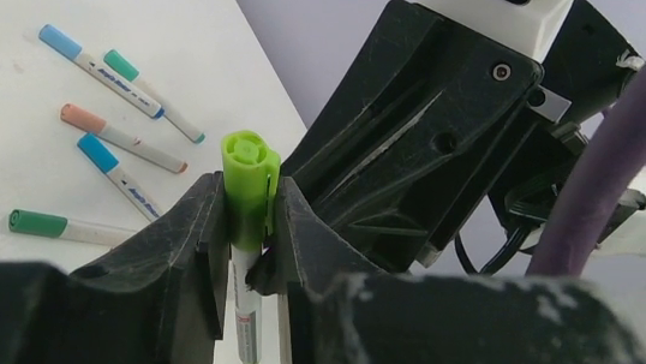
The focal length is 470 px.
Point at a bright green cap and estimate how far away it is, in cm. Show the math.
Position in the image: (113, 59)
Opposite edges: (106, 53), (135, 78)
Span in the image = sqrt((135 - 106)^2 + (78 - 53)^2) = 38 px
Physical span: about 3.2 cm
Depth = focal length * physical span / span in the image = 470 * 3.2 / 38 = 39.6 cm
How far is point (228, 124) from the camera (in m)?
0.54
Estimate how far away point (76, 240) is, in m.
0.30
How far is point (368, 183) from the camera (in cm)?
16.0
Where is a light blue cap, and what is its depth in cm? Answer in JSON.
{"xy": [49, 33], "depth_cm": 35.0}
